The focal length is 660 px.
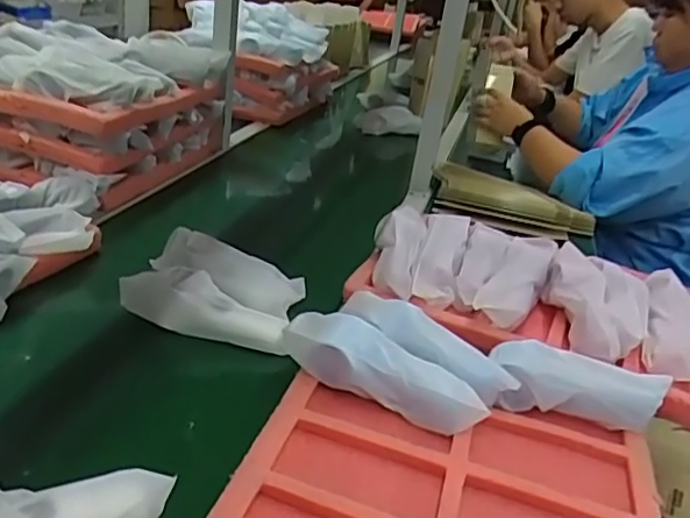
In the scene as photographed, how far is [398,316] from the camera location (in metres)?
0.697

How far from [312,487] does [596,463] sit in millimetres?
282

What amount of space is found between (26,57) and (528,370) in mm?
907

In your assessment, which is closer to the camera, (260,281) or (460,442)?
(460,442)

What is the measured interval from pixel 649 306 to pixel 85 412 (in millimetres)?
690

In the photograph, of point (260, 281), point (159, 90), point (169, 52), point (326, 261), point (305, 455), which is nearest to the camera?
point (305, 455)

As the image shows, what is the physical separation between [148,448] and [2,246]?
28.3 cm

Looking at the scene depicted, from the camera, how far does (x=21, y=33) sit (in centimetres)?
110.6

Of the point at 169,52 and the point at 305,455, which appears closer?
the point at 305,455

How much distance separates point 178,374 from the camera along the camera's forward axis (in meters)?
0.743

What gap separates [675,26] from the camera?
1412 millimetres

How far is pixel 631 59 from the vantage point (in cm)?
251.5

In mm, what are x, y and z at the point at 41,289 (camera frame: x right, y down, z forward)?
(-393, 39, 821)

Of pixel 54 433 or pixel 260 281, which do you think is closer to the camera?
pixel 54 433

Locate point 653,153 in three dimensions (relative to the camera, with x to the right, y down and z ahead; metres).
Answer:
(0.590, -0.204, 1.314)

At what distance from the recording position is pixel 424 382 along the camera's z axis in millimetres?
629

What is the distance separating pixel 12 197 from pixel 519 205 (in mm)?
911

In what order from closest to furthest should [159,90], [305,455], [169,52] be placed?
[305,455] < [159,90] < [169,52]

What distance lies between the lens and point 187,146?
123.1cm

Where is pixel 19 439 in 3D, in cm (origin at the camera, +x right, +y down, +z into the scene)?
(-34.4, 19.1, 66.9)

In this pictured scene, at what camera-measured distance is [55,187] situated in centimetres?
91.5

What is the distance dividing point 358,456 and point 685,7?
49.54 inches

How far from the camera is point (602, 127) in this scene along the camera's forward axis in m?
1.757
